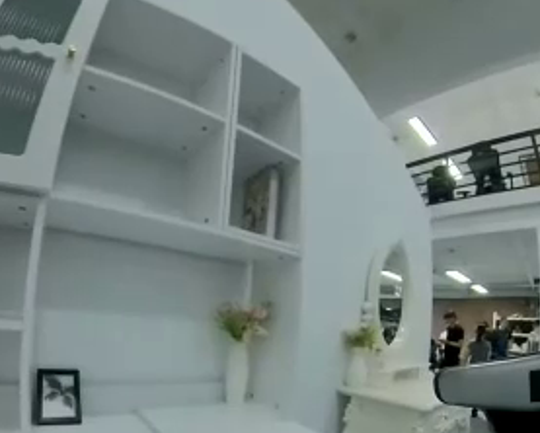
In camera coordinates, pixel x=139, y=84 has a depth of 688 mm.
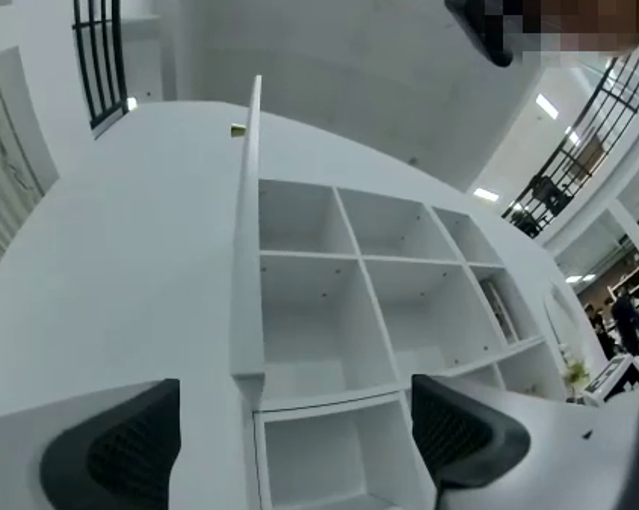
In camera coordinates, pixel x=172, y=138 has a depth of 1253 mm.
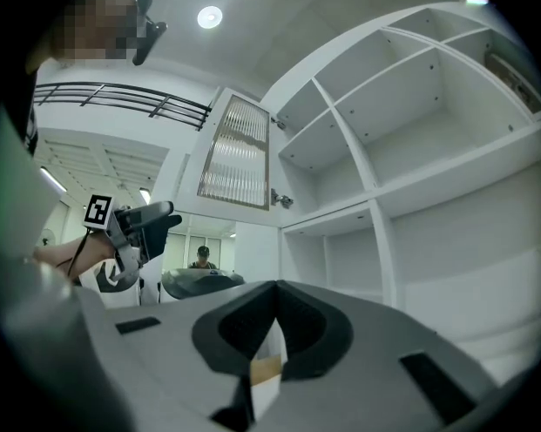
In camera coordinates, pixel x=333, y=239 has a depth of 502 mm.
